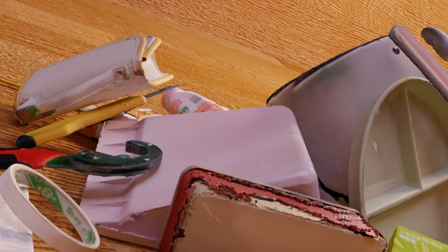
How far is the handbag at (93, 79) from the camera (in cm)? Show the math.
Endpoints: (16, 119), (170, 74)
Actual size ≈ 17.6 cm
Apparent size = √((170 - 16)² + (119 - 74)²) = 160 px
Focal length ≈ 580 px
Distance = focal length · actual size / apparent size = 580 · 17.6 / 160 = 63.8 cm
